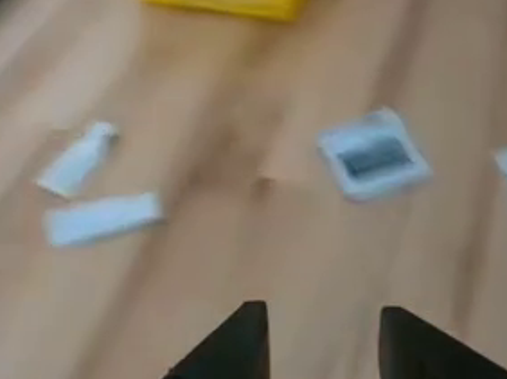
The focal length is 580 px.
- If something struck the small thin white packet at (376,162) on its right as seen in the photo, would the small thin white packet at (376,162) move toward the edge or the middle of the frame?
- The middle
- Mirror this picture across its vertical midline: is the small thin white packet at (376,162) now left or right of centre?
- Left
